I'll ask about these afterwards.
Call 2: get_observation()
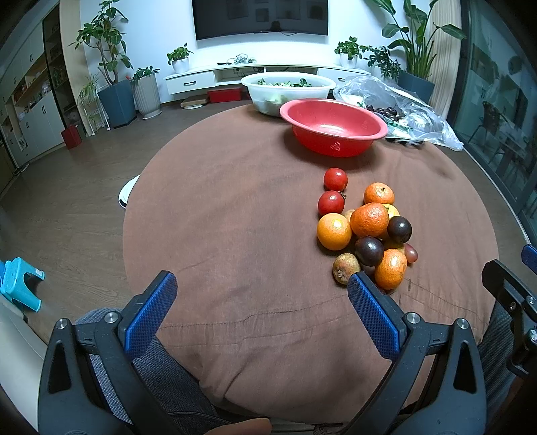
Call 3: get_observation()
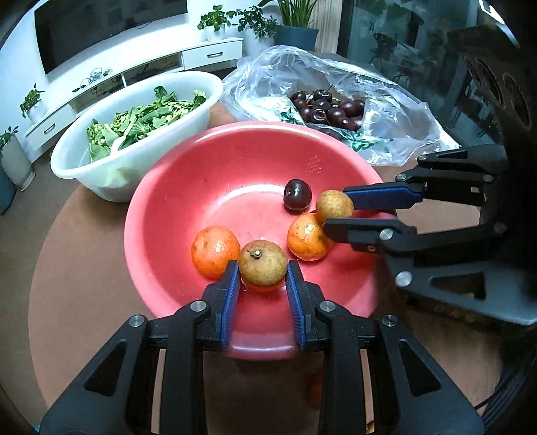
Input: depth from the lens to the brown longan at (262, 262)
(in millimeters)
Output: 121
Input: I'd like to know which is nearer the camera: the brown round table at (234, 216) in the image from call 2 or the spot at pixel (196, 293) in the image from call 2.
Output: spot at pixel (196, 293) in the image from call 2
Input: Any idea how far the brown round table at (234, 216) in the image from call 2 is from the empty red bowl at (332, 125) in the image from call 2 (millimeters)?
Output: 306
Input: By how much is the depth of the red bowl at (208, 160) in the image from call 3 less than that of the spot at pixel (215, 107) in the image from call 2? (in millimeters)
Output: 1858
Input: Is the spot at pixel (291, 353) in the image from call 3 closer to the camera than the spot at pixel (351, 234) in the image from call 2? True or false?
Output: True.
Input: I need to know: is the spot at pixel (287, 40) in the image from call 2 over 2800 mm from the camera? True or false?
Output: False.
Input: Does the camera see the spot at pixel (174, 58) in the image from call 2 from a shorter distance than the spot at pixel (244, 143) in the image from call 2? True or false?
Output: False.
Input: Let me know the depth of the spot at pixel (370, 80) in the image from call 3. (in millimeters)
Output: 227
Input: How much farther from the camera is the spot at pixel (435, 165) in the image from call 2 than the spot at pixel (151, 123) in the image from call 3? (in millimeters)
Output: 129
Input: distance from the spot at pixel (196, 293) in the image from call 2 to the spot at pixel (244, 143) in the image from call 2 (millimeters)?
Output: 282
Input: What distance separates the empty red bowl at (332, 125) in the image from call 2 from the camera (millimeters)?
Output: 400
